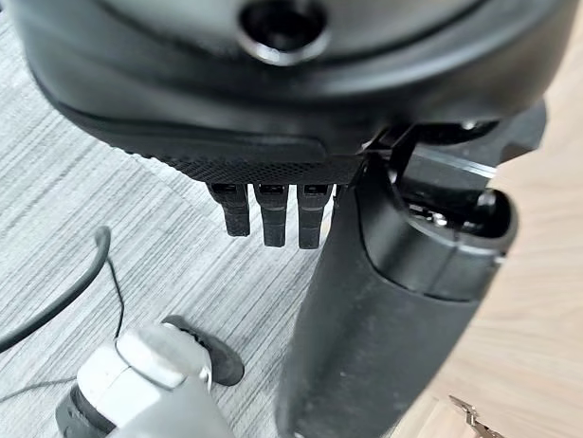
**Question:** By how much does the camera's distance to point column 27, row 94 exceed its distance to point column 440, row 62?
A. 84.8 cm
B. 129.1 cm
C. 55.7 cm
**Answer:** C

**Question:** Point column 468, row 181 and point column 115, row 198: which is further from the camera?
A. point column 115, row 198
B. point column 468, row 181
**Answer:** A

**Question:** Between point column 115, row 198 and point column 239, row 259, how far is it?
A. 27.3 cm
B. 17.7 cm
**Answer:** A

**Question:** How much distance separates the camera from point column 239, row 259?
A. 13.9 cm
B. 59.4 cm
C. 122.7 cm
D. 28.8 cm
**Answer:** B

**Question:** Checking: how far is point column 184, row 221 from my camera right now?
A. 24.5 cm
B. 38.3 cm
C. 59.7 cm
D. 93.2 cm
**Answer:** C

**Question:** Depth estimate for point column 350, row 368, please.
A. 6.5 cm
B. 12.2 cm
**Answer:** A

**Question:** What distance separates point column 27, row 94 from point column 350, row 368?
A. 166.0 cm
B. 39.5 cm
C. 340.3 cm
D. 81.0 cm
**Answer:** D

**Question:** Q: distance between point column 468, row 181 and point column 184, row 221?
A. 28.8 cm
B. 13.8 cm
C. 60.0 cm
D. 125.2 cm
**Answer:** C

